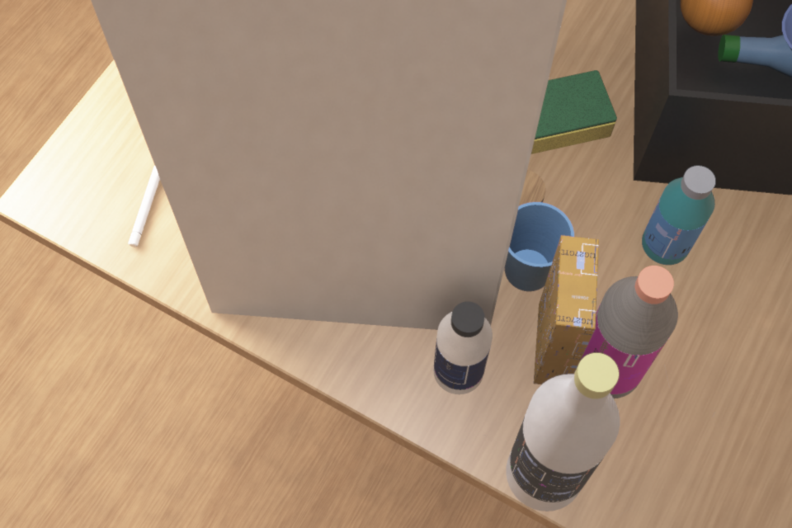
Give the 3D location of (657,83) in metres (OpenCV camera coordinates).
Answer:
(0.268, -0.185, 1.129)

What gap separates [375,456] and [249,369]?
247mm

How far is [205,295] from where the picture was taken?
1105mm

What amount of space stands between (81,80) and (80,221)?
869 millimetres

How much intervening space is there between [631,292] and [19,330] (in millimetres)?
1162

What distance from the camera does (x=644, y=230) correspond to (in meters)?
1.178

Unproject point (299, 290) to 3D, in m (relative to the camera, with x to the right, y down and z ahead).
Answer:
(-0.095, 0.026, 1.075)

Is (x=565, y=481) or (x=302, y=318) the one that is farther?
(x=302, y=318)

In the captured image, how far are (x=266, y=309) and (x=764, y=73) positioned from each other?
25.06 inches

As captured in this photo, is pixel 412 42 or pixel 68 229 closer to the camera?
pixel 412 42

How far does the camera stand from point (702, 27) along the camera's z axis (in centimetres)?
123.1

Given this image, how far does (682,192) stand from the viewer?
1.070 metres

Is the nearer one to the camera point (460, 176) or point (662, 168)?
point (460, 176)

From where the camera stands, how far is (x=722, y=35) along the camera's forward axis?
125.4 centimetres

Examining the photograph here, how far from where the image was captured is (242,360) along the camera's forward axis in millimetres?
1760

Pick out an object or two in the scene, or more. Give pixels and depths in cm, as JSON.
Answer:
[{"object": "bottle", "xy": [564, 435], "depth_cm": 87.6}]

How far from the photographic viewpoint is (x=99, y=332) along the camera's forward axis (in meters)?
1.779

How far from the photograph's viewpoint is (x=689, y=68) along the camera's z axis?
4.183 feet
